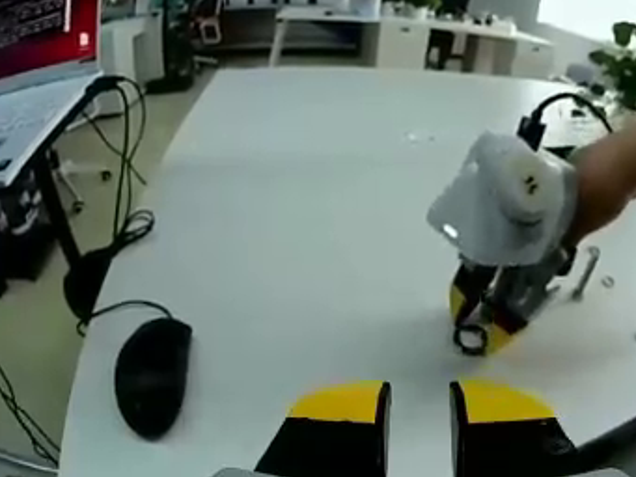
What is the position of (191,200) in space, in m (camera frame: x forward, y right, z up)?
(0.540, -0.182, 0.050)

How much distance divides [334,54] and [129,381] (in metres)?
5.21

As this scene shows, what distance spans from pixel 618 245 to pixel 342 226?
38.9cm

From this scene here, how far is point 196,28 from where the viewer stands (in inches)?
166.56

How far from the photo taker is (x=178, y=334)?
1.081 ft

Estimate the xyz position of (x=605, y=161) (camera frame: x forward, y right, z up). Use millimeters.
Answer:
(202, 183, 48)

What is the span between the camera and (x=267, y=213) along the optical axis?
513 mm

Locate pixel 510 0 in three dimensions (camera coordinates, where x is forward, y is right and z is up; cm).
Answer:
(416.0, 244.5, 323.3)

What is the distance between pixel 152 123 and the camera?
3.14 m

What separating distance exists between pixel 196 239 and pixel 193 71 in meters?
4.37

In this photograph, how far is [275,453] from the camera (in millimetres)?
78

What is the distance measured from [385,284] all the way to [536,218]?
9.43 inches

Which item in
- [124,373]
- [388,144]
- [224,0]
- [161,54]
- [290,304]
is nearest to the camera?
[124,373]

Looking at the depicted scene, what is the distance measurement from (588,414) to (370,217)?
13.63 inches

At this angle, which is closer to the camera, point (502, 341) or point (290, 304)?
point (502, 341)

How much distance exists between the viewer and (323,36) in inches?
190.31

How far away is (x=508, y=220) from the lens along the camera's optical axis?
18.9 cm

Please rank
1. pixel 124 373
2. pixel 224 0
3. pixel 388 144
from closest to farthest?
1. pixel 124 373
2. pixel 388 144
3. pixel 224 0

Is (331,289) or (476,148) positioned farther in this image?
(331,289)

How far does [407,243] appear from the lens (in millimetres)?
460

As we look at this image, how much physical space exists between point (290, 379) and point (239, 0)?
578.2 centimetres

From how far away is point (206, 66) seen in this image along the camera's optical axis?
15.220ft
